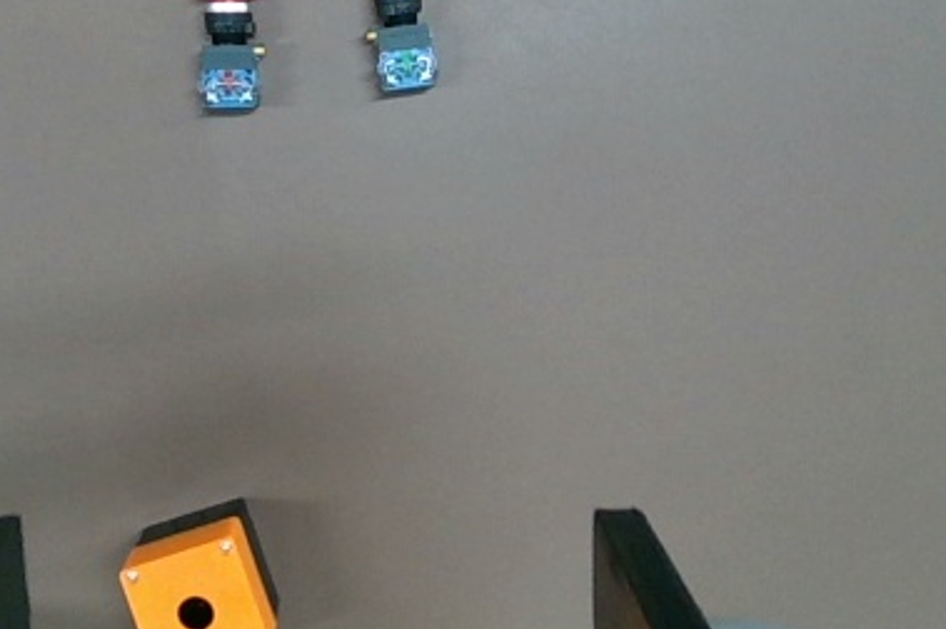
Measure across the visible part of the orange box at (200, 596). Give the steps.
Physical size: about 8.0 cm
Endpoints: (132, 619), (260, 577)
Apparent size = sqrt((260 - 132)^2 + (619 - 577)^2) = 135 px
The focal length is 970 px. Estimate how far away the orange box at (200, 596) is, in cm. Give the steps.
Depth = focal length * physical size / apparent size = 970 * 8.0 / 135 = 57.5 cm
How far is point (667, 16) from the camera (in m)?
0.614
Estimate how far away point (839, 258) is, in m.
0.625
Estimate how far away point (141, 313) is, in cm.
62.3
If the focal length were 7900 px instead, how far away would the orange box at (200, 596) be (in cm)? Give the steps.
Depth = focal length * physical size / apparent size = 7900 * 8.0 / 135 = 468.1 cm
